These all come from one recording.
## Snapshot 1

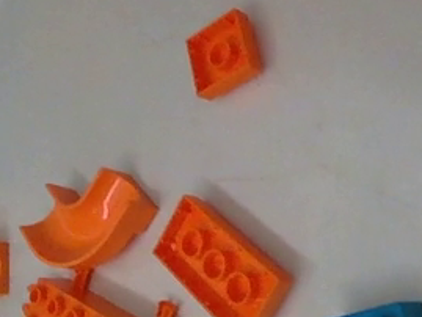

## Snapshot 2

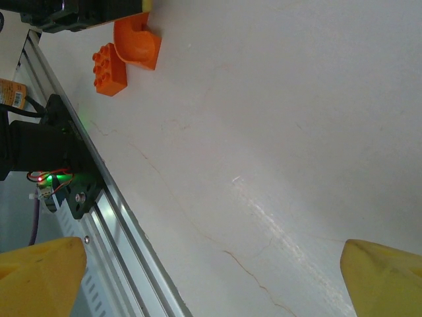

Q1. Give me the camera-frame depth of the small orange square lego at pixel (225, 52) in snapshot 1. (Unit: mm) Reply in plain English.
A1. The small orange square lego at pixel (225, 52) in snapshot 1 is at a depth of 285 mm.

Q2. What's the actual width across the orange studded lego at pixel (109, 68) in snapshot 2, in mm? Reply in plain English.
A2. The orange studded lego at pixel (109, 68) in snapshot 2 is approximately 37 mm in width.

